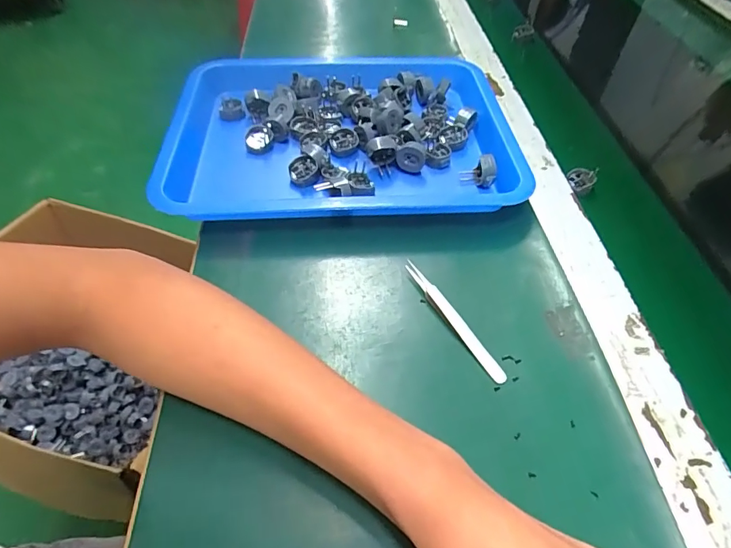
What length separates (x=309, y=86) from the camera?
50.4cm

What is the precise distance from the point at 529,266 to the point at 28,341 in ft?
1.119

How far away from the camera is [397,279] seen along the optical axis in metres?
0.355

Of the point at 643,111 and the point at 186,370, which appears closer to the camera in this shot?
the point at 186,370

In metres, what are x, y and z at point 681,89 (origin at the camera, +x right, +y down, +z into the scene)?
(0.809, -0.473, 1.150)

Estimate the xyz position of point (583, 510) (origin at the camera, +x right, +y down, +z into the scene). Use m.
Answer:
(0.122, 0.133, 0.252)

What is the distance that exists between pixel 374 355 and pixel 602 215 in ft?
0.950

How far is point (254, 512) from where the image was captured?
0.245 meters

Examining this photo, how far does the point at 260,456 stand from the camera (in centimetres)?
26.0

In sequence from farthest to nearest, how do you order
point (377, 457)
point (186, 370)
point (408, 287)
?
point (408, 287)
point (186, 370)
point (377, 457)

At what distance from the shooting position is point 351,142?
0.453m

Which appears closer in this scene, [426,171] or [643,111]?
[426,171]

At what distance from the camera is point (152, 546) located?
237mm

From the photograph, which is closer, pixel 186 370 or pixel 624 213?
pixel 186 370

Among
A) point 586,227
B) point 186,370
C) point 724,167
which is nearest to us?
point 186,370

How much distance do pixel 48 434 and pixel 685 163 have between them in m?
1.522

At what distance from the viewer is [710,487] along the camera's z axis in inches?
10.21

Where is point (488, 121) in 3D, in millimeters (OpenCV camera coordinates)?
(137, -169, 497)

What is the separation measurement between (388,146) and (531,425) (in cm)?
27.5

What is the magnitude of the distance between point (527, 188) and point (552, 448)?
0.212 metres

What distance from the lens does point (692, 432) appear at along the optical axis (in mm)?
281

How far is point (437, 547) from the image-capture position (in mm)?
191

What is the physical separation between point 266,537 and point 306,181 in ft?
0.949
